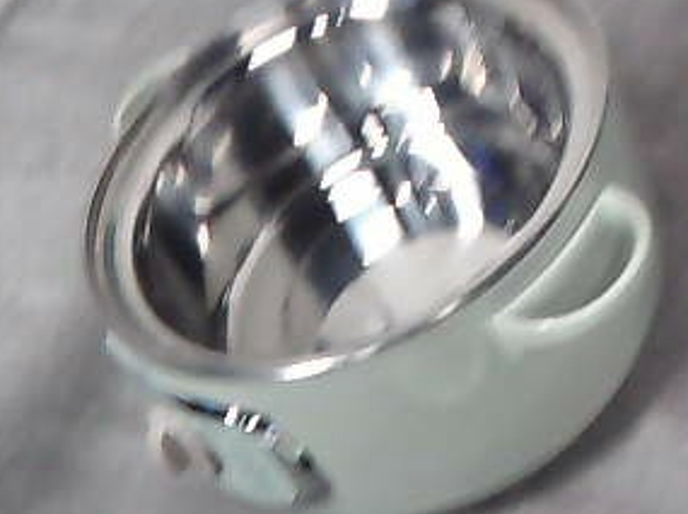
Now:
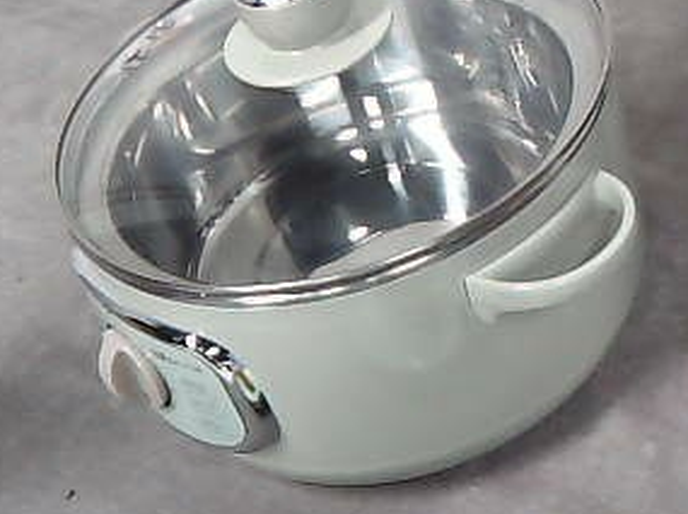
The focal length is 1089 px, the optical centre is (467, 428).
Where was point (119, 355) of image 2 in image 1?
[166, 434]
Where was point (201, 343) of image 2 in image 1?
[242, 414]
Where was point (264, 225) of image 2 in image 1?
[284, 270]
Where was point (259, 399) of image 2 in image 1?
[304, 453]
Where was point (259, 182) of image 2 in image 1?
[270, 228]
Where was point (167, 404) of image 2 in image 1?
[219, 473]
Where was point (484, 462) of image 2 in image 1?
[529, 479]
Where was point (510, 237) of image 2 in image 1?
[523, 277]
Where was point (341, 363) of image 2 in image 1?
[375, 420]
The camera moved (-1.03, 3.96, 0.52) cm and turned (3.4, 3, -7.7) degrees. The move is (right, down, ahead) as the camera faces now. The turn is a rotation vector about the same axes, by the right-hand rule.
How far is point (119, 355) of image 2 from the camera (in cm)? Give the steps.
Match in image 1: (166, 434)
Lens distortion: small
Corrected for the turn = (166, 434) rotated by (-3.4, -3, 7.7) degrees = (101, 454)
Disparity in y = 454 − 355 = 99 px
Pixels from centre = 454 − 428 = 26 px
Depth = (focal length × move down − pixels from centre × move ahead) / disparity = (1089 × 3.96 − 26 × 0.52) / 99 = (4312.44 − 13.52) / 99 = 4298.92 / 99 = 43.4 cm
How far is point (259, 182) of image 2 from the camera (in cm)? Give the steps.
Match in image 1: (270, 228)
Lens distortion: small
Corrected for the turn = (270, 228) rotated by (-3.4, -3, 7.7) degrees = (237, 264)
Disparity in y = 264 − 182 = 82 px
Pixels from centre = 264 − 428 = -164 px
Depth = (focal length × move down − pixels from centre × move ahead) / disparity = (1089 × 3.96 − (-164) × 0.52) / 82 = (4312.44 − (-85.28)) / 82 = 4397.72 / 82 = 53.6 cm
